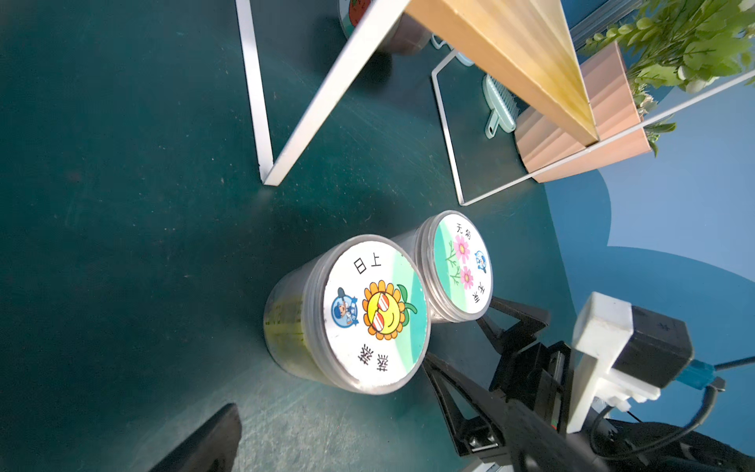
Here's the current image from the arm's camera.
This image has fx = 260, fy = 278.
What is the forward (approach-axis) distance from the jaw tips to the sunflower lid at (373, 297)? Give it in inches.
The sunflower lid at (373, 297): 2.1 in.
